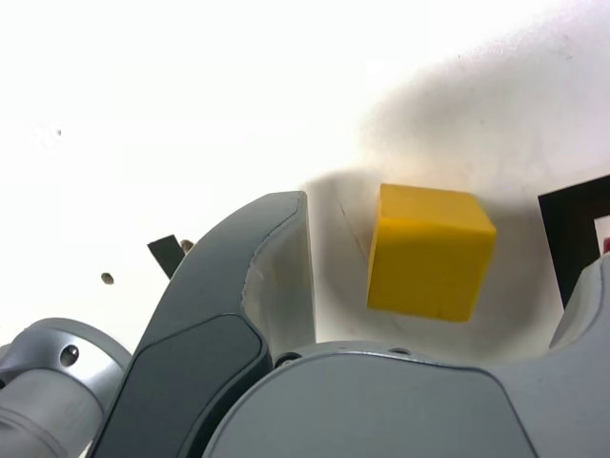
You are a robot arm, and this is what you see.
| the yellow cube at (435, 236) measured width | 4.1 cm |
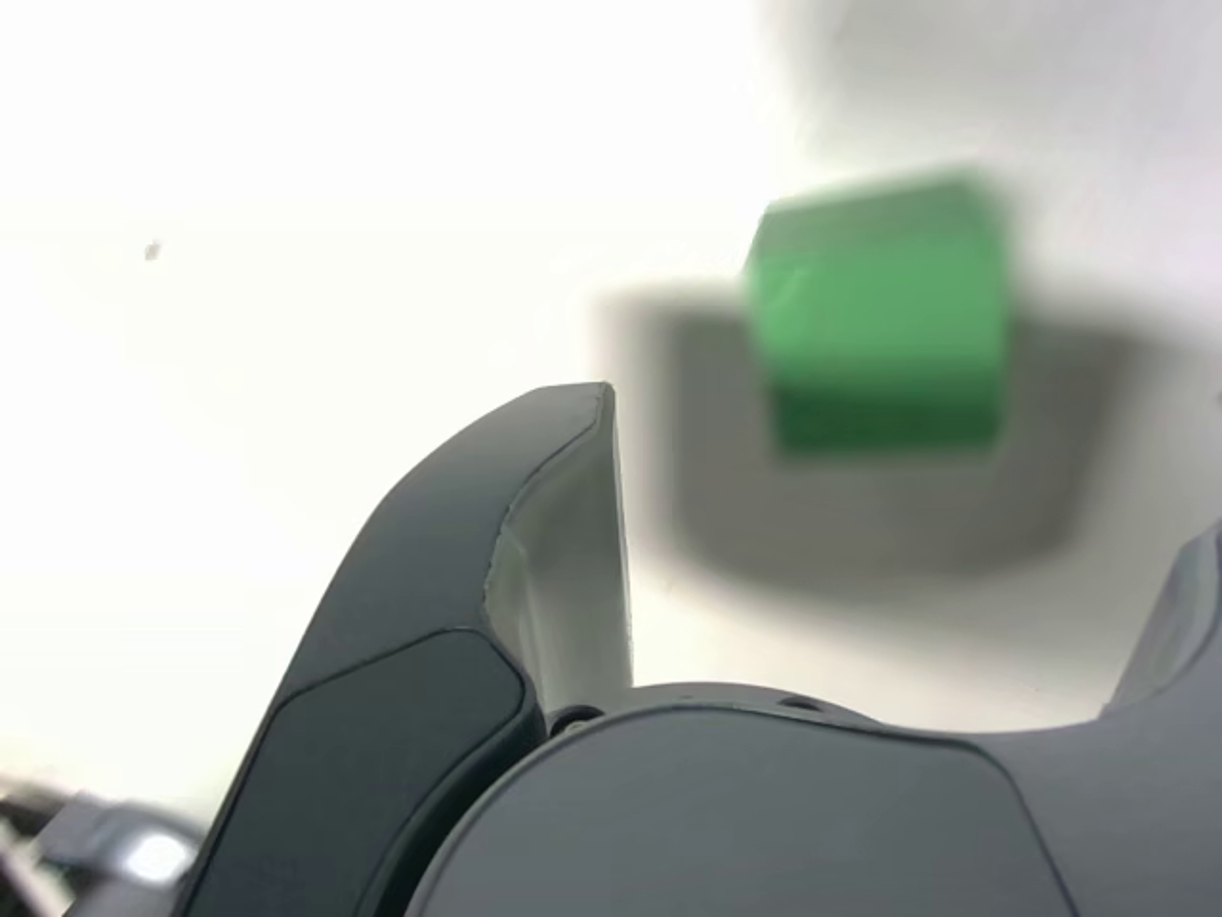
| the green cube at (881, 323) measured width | 3.8 cm |
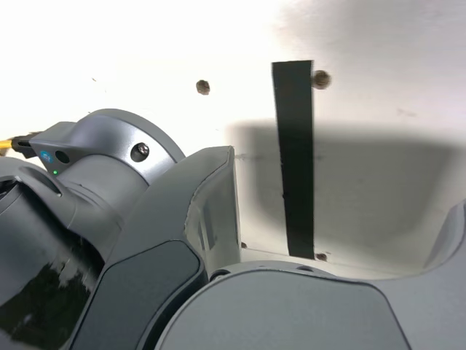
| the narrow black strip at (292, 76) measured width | 1.8 cm |
